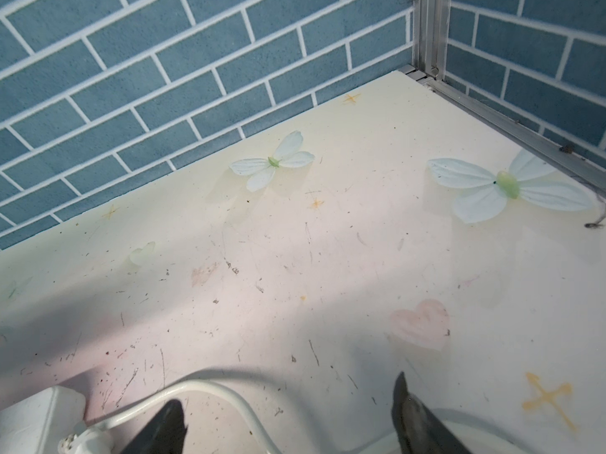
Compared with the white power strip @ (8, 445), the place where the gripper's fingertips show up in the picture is higher.
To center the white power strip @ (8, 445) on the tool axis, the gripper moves 18.8 centimetres left and 10.9 centimetres down.
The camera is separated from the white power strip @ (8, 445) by 19.0 centimetres.
